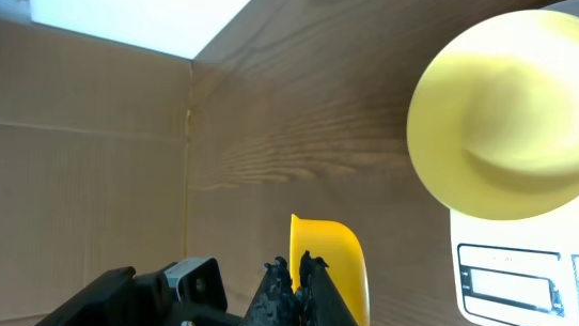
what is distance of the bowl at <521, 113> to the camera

~8.9 inches.

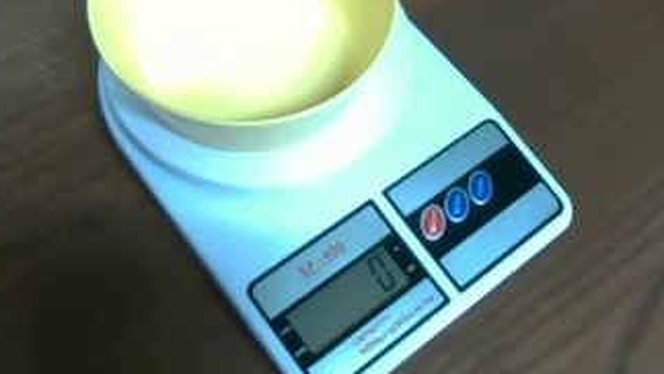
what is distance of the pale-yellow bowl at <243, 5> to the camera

~12.1 inches.

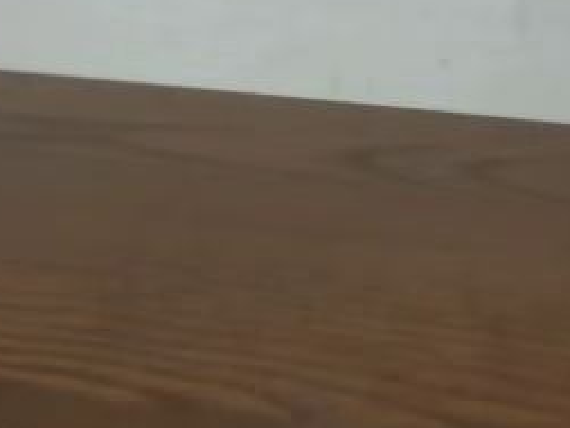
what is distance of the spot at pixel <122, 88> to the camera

~24.4 inches.

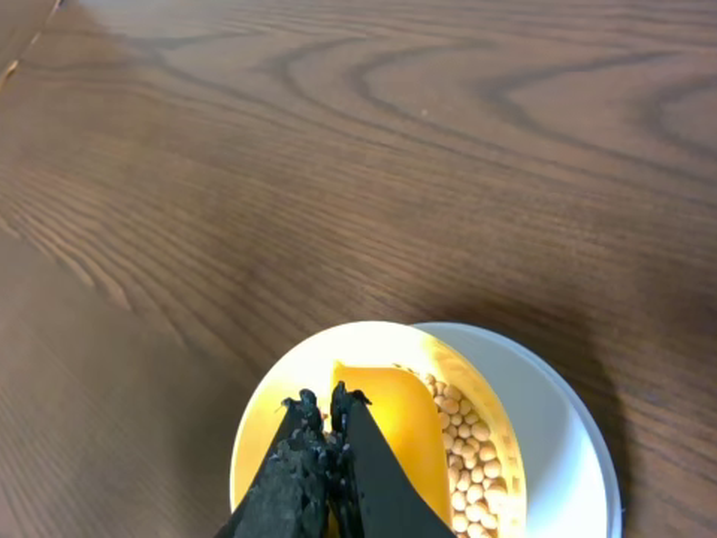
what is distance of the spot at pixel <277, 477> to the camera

~2.7 inches.

